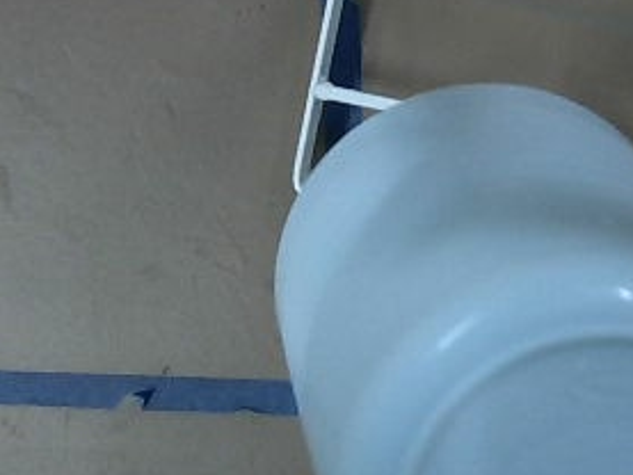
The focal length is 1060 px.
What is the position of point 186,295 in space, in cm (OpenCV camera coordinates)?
(-3.5, 1.6, 28.8)

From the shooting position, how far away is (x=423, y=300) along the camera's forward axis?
119 millimetres

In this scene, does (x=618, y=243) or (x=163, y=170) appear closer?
(x=618, y=243)

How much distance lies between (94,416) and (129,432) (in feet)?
0.04

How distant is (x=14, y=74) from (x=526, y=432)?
0.21 meters

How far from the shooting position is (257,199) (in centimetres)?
27.9

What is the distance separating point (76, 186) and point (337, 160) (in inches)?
5.03

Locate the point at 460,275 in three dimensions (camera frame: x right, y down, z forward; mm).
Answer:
(16, 4, 117)

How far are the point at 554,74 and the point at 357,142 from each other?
9.9 cm

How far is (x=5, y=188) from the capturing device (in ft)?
0.95

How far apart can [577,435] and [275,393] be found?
0.594 feet

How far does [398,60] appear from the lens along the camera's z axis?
0.26 meters

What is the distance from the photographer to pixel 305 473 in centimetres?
29.3

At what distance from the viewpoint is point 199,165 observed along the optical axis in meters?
0.28

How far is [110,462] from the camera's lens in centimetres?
30.3

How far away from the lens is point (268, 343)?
11.30 inches

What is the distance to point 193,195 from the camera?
0.924 feet

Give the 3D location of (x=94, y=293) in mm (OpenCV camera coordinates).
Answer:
(-60, 15, 293)

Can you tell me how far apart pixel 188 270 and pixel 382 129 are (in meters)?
0.12

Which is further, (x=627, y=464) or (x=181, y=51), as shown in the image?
(x=181, y=51)

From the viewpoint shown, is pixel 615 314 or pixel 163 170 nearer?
pixel 615 314
